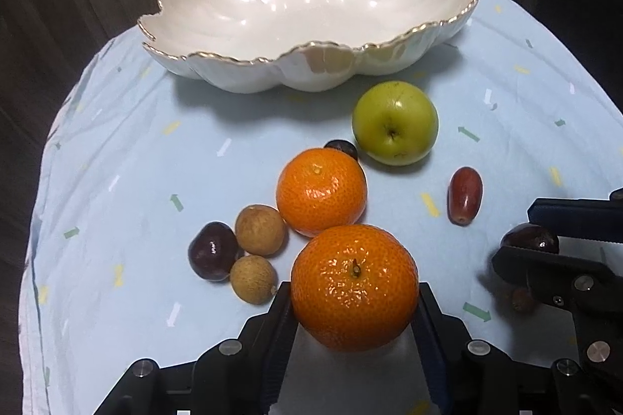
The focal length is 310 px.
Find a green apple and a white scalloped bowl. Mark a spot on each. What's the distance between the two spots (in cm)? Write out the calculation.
Green apple: pixel (395, 122), depth ≈ 15.2 cm
White scalloped bowl: pixel (308, 65), depth ≈ 14.9 cm
Gap in the image plane ≈ 5.6 cm
Depth gap = 15.2 - 14.9 = 0.3 cm
Total distance = √(gap in the image plane² + depth gap²) = √(5.6² + 0.3²) = 5.6 cm
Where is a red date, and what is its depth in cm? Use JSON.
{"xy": [465, 195], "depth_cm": 15.6}
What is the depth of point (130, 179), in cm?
18.0
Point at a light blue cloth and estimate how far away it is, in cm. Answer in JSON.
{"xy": [147, 152], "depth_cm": 18.9}
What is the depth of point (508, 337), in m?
0.133
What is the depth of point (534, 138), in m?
0.188
